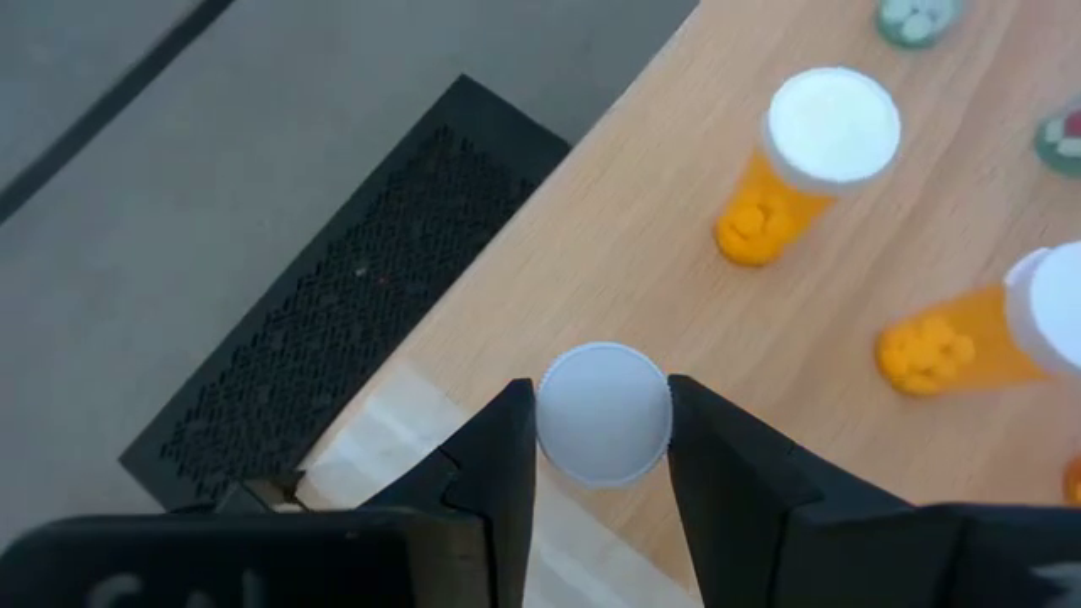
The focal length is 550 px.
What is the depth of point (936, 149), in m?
0.169
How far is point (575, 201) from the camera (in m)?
0.173
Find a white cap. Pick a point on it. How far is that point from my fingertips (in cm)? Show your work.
Where the fingertips would meet: pixel (596, 405), depth ~ 11.0 cm
White cap: pixel (602, 394), depth ~ 10.2 cm
Ahead = object depth - fingertip depth = 10.2 - 11.0 = -0.8 cm
Right of the fingertips ~ 0.0 cm
Down from the fingertips ~ -0.3 cm
Total distance = sqrt(ahead**2 + right**2 + down**2) = sqrt((-0.8)**2 + 0.0**2 + (-0.3)**2) = 0.9 cm
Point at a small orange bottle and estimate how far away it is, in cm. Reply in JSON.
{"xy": [831, 124], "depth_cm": 10.9}
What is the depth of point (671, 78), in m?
0.181
